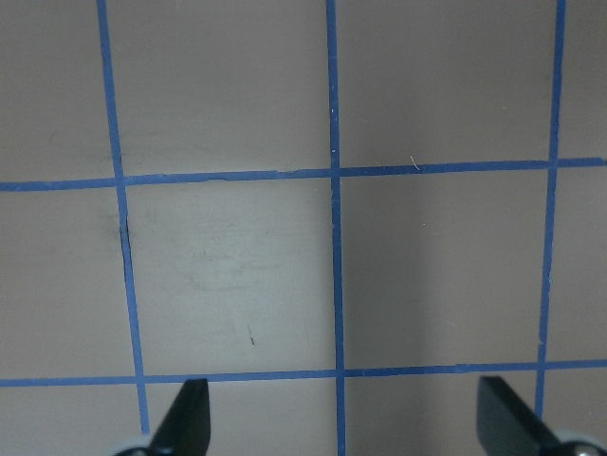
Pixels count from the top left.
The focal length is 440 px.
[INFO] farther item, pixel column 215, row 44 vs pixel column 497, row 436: pixel column 215, row 44
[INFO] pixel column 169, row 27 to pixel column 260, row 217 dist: 0.223 m
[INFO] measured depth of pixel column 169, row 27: 0.462 m
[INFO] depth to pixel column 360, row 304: 0.512 m
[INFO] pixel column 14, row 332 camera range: 0.519 m
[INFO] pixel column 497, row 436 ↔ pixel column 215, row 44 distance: 0.449 m
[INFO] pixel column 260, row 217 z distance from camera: 0.496 m
